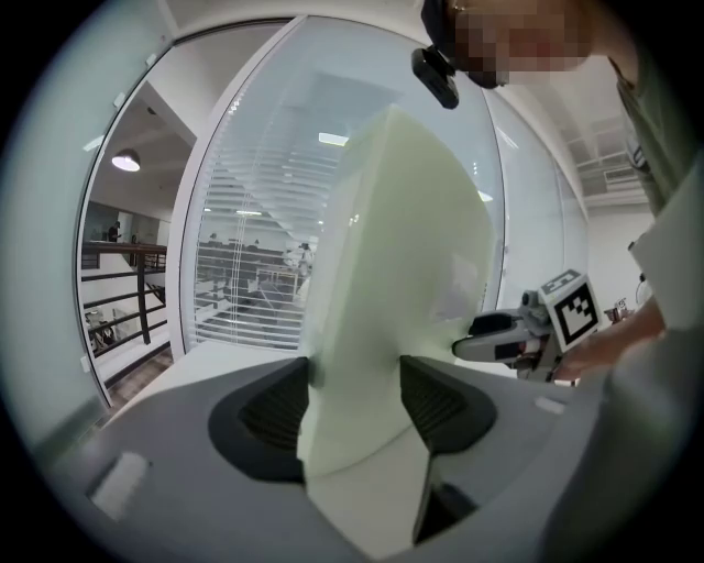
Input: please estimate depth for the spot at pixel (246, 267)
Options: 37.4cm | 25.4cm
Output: 37.4cm
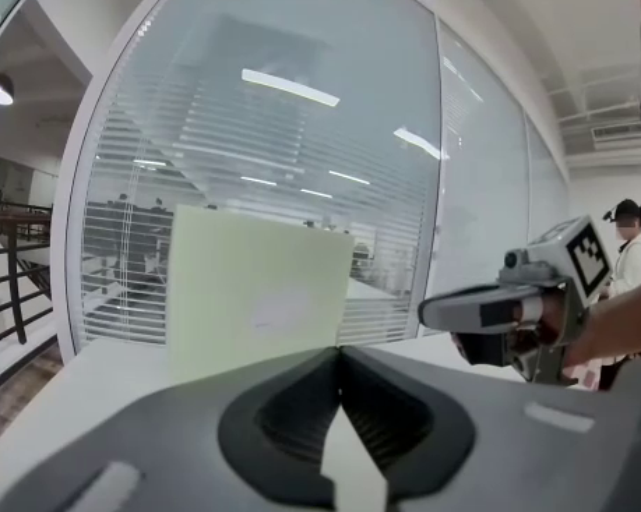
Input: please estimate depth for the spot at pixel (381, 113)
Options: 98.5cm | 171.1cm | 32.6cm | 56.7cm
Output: 56.7cm
